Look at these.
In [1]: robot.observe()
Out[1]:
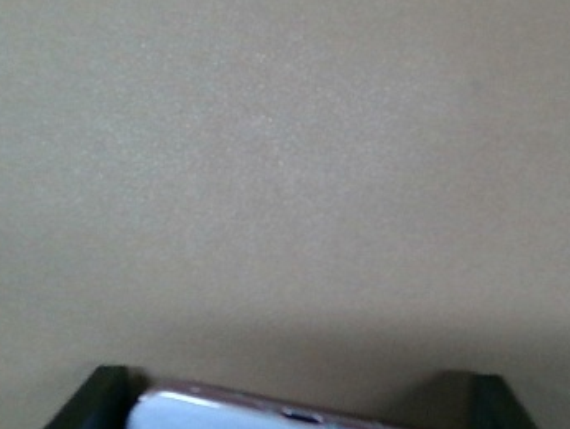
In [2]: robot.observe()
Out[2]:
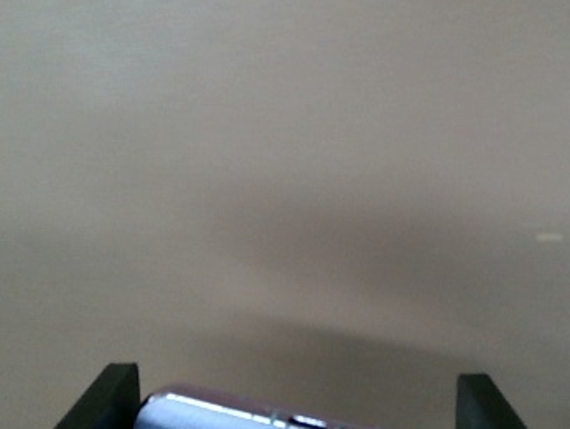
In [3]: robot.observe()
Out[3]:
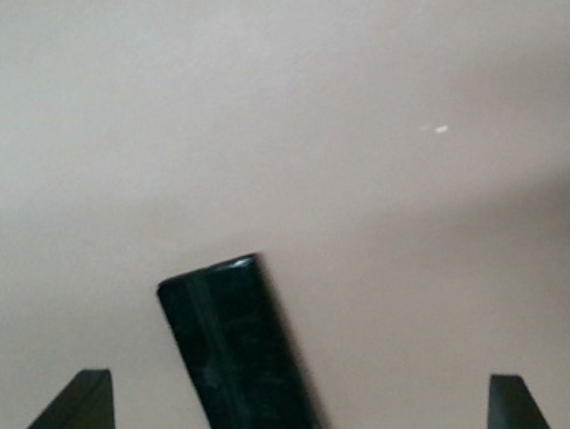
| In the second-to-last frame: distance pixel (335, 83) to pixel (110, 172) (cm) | 9.8 |
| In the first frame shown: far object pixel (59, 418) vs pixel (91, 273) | pixel (91, 273) |
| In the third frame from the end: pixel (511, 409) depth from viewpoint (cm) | 12.9 |
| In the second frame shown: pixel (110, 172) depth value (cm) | 26.5 |
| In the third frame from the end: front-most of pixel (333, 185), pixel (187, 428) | pixel (187, 428) |
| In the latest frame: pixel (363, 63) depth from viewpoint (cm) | 35.0 |
